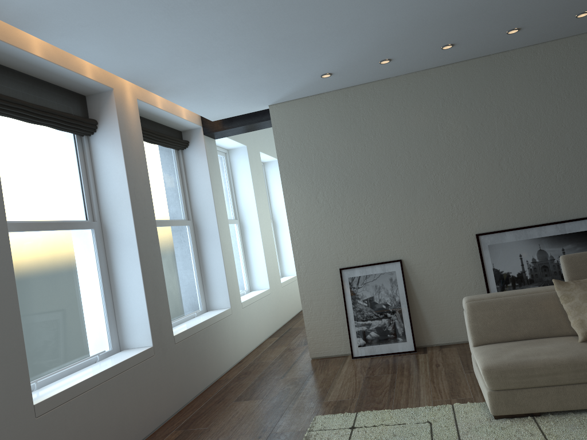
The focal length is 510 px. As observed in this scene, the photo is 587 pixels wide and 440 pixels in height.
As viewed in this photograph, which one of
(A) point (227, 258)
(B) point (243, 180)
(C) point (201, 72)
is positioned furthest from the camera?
(B) point (243, 180)

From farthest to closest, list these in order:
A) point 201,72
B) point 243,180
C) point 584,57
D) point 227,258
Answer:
point 243,180 → point 227,258 → point 584,57 → point 201,72

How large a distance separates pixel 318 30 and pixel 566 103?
290 cm

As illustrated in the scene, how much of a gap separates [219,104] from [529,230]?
3.57 m

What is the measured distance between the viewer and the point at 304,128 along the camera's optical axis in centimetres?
587

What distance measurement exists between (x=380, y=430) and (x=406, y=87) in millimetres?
3652

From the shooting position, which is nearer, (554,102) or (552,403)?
(552,403)

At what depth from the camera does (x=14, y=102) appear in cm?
364

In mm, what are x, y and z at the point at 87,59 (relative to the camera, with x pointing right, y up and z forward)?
(-1555, 1209, 3836)

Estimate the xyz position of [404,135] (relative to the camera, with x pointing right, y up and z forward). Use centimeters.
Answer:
(122, 93, 561)

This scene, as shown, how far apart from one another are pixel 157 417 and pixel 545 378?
3.06 metres

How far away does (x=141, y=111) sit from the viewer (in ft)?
17.6

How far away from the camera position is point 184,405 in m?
4.87

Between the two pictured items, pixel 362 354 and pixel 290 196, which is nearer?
pixel 362 354

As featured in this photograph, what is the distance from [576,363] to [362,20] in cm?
286

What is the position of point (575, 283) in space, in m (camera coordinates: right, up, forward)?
(2.07, -0.47, 3.73)

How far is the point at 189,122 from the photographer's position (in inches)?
243

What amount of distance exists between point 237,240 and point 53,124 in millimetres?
4207

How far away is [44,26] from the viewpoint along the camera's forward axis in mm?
3223

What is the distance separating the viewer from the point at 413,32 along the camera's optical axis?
4395mm

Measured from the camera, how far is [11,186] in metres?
3.69

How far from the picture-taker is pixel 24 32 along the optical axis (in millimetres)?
3553

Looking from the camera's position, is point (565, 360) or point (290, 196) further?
point (290, 196)
